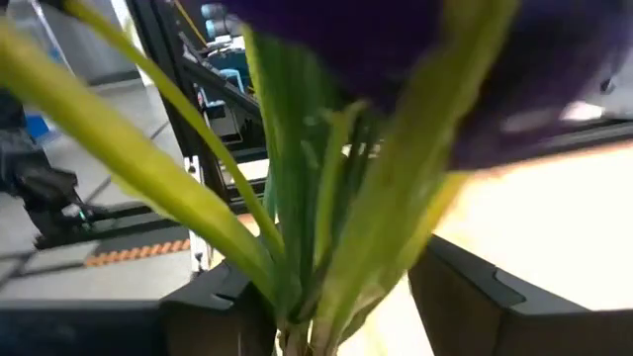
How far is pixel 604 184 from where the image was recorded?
1.376 feet

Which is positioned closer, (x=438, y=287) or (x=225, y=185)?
(x=438, y=287)

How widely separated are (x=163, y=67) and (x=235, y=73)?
1901 mm

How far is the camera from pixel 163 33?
0.36 m

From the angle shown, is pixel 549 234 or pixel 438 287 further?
pixel 549 234

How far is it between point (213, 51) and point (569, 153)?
7.335ft

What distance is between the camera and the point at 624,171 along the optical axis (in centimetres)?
43.8

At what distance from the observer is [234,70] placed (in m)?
2.18

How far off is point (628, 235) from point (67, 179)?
2.349 ft

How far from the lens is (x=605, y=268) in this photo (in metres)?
0.31

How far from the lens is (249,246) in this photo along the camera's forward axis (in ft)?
0.23

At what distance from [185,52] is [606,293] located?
1.644 ft

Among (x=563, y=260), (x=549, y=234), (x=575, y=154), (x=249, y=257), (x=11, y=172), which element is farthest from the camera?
(x=575, y=154)

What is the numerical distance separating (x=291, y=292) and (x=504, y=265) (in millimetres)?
331

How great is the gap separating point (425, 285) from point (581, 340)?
1.80 inches

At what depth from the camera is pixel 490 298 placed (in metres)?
0.06

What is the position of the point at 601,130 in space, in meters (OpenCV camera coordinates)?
(0.465, -0.081, 0.516)

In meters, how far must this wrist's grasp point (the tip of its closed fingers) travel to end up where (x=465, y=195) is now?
0.39

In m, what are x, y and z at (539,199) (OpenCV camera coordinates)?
(0.291, 0.026, 0.414)

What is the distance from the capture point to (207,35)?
2.18 m

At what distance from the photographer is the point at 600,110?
57.6 cm

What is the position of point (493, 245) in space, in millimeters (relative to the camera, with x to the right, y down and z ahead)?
(198, 75, 357)

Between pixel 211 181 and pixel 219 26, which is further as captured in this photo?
pixel 219 26

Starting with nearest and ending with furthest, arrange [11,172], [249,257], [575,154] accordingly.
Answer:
[249,257] → [11,172] → [575,154]

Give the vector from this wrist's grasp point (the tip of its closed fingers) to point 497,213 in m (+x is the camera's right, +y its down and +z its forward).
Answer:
(0.219, 0.024, 0.295)

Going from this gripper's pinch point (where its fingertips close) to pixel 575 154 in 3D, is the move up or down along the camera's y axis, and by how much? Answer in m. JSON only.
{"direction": "up", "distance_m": 0.057}

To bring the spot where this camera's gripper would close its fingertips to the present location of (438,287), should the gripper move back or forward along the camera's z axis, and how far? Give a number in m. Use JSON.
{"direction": "back", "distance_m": 0.028}
